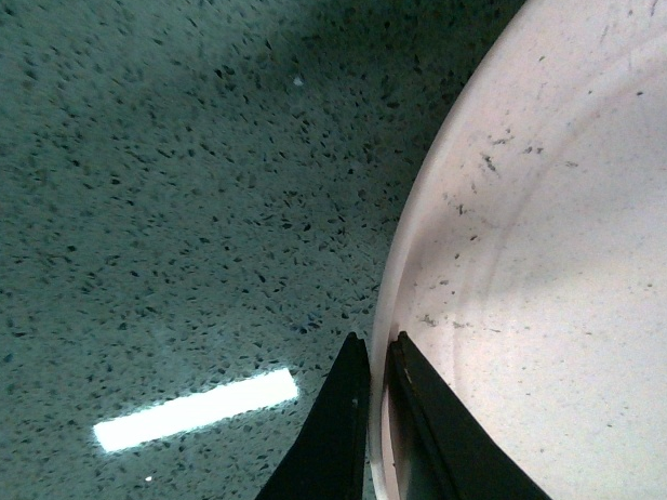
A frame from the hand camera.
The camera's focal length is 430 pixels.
Question: Which is the far one, the spot at pixel (262, 460) or the pink plate at pixel (549, 275)? Answer in JSON.
Answer: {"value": "spot at pixel (262, 460)"}

Question: Can you tell if the spot at pixel (230, 41) is closer to the camera than the spot at pixel (98, 355)? Answer in JSON.
Answer: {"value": true}

Question: How far back from the lens is the spot at pixel (223, 89), in cm? Answer in JSON.
Answer: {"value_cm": 12.1}

Question: Can you tell if the spot at pixel (481, 405) is more than 30 cm away from the camera? Answer in JSON.
Answer: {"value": false}

Question: Depth of the spot at pixel (203, 240) from the viewer, in cm? Answer in JSON.
Answer: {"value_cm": 13.1}

Question: distance camera the spot at pixel (539, 441)
In cm, please. Answer in JSON.
Answer: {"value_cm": 12.4}

